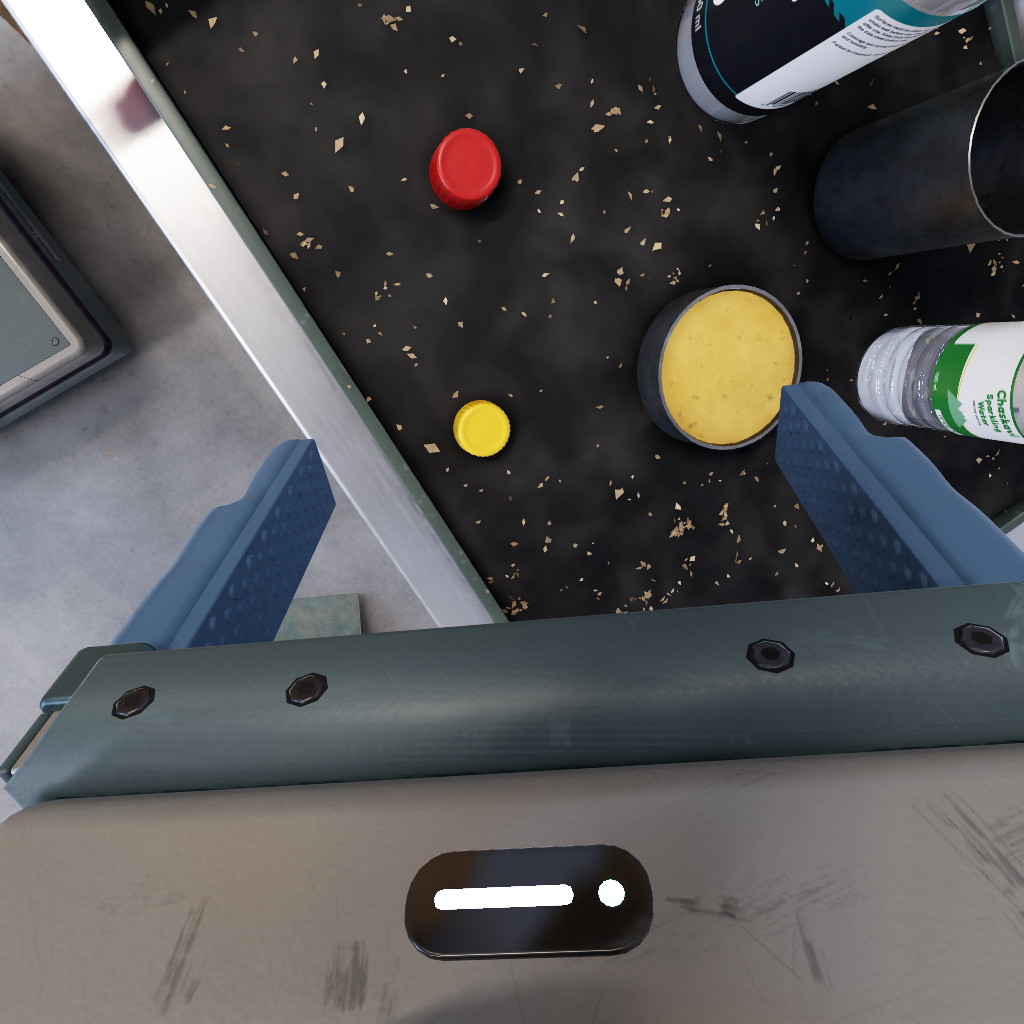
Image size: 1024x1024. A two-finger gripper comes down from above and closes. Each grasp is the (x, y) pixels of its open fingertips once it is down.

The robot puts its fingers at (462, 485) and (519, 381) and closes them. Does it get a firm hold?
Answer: Yes

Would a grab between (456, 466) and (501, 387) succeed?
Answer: Yes

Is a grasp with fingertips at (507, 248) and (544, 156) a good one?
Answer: No

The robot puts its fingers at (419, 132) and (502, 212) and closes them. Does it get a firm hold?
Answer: Yes

